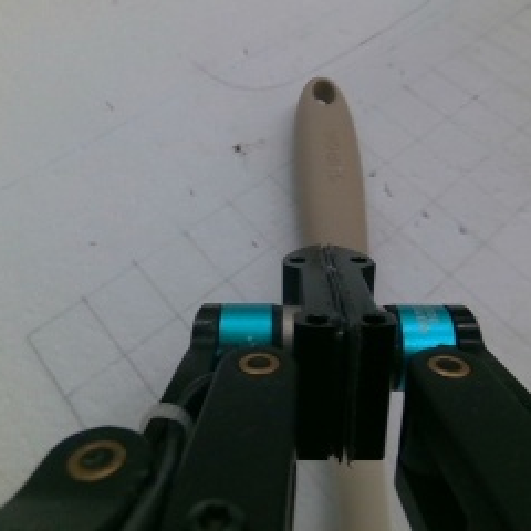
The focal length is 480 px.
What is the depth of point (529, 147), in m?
0.20
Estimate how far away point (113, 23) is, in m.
0.22
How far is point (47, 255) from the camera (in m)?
0.16
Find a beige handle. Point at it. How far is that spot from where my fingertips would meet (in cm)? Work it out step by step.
Where the fingertips would meet: pixel (317, 297), depth ≈ 11.4 cm
Beige handle: pixel (330, 186), depth ≈ 16.9 cm
Ahead = object depth - fingertip depth = 16.9 - 11.4 = 5.5 cm
Right of the fingertips ≈ 0.9 cm
Down from the fingertips ≈ -3.5 cm
Total distance = √(ahead² + right² + down²) = √(5.5² + 0.9² + (-3.5)²) = 6.6 cm
